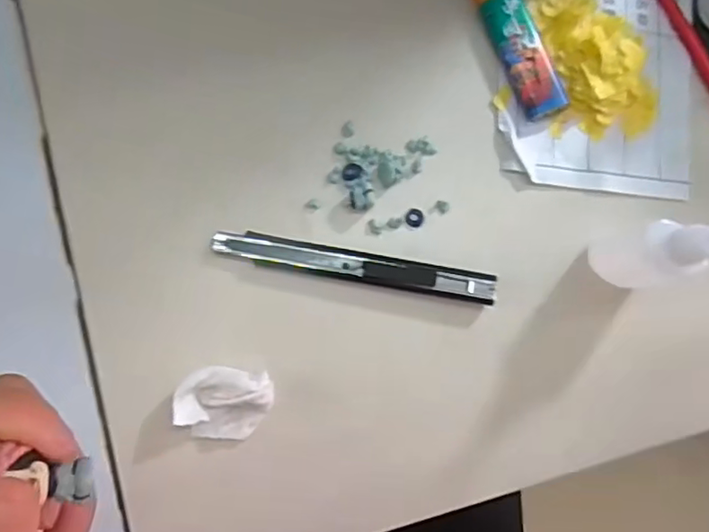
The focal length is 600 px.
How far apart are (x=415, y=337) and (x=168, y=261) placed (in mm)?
121

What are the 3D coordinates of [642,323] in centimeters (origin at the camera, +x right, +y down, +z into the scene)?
(14.5, 2.9, 30.4)

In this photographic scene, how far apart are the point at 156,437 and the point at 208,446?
0.02 metres

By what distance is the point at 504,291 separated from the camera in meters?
0.30

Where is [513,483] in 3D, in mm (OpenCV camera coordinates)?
(74, 101, 281)

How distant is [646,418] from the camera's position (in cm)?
29.0

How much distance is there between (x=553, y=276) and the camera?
301 mm

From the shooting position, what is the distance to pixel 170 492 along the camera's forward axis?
26.5cm

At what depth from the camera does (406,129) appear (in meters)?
0.30

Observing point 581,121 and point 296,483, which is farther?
point 581,121

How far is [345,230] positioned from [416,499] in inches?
5.13

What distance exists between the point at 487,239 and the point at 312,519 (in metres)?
0.16

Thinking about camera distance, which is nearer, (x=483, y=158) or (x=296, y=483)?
(x=296, y=483)

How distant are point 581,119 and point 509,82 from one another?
0.04 m

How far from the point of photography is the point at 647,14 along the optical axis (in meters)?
0.33

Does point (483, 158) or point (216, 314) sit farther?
point (483, 158)

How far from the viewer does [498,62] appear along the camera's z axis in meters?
0.31

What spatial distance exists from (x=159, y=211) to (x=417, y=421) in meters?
0.16

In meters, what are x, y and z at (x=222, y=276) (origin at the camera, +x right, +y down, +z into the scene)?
(-0.061, 0.005, 0.279)

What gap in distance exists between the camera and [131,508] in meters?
0.26

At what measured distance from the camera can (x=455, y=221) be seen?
0.30 meters
